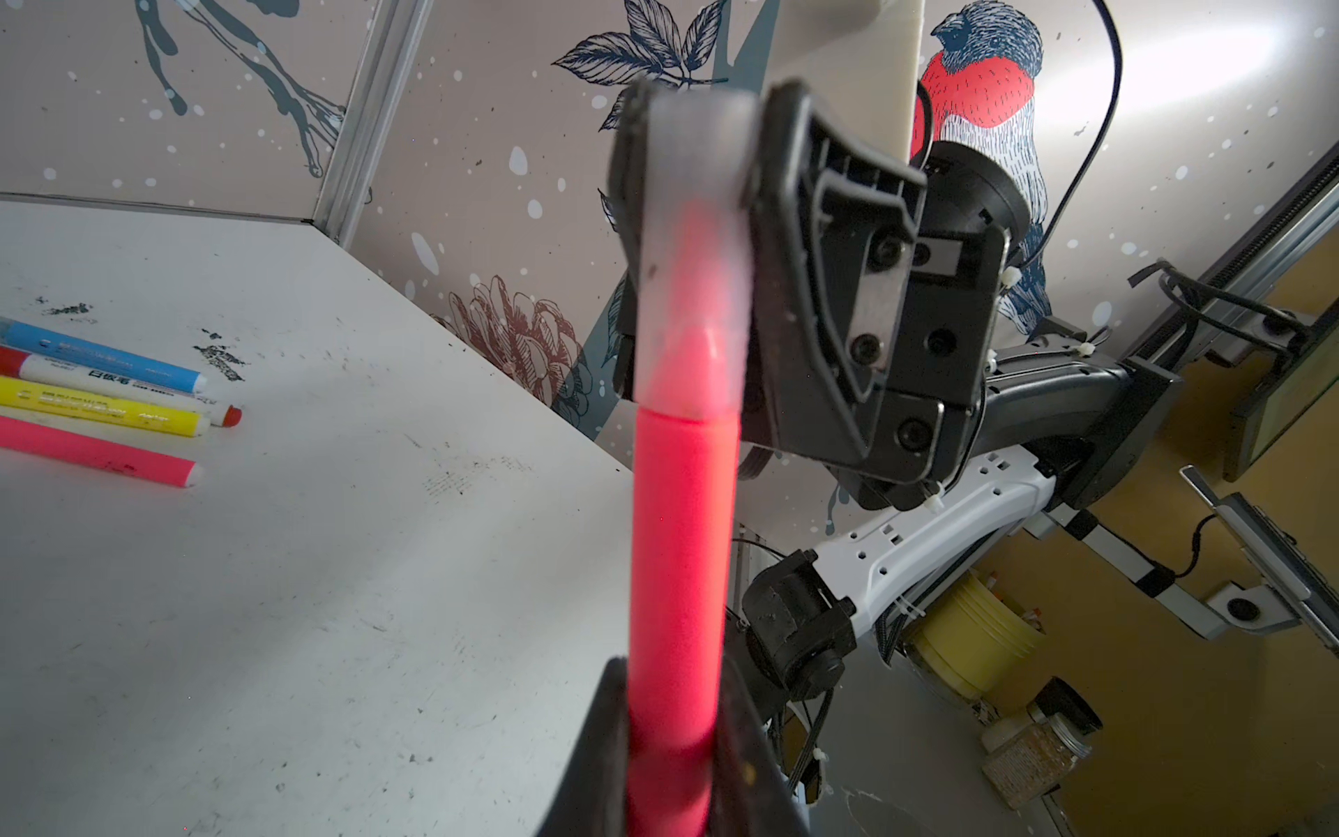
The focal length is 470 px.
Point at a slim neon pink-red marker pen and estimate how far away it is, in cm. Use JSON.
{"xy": [671, 782], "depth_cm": 6.7}
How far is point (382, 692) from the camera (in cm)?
28.7
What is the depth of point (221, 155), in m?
0.560
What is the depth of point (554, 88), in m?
0.613
